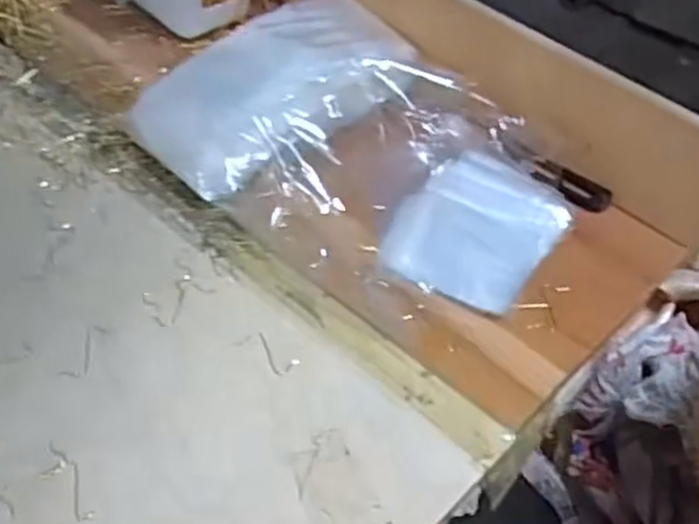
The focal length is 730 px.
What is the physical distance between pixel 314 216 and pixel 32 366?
0.190 metres

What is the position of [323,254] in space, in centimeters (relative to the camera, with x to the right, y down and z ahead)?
(-1.6, -0.4, 47.8)

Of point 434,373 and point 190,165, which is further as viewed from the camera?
point 190,165

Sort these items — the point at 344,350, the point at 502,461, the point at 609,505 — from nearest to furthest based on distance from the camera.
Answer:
the point at 502,461, the point at 344,350, the point at 609,505

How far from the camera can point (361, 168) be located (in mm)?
514

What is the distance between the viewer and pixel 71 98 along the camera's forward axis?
1.949 ft

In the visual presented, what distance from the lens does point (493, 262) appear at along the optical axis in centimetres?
46.8

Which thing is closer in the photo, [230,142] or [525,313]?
[525,313]

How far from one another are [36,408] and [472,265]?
269 mm

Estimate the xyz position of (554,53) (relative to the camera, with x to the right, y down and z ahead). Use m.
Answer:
(0.141, -0.140, 0.505)

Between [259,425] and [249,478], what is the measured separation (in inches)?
1.26

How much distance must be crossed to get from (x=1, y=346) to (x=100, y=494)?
118 mm

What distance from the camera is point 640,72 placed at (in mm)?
2147

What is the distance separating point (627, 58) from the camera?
7.016 ft

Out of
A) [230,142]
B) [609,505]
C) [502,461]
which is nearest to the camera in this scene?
[502,461]

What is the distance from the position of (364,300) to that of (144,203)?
172mm

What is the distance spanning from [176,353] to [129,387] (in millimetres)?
33

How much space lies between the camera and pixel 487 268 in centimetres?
46.5

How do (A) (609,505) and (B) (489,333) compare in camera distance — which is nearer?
(B) (489,333)

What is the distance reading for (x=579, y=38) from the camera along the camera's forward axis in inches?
84.72

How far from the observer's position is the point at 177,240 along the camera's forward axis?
49.7 cm

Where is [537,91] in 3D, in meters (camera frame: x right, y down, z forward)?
(0.133, -0.118, 0.522)

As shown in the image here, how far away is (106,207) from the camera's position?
51.8cm
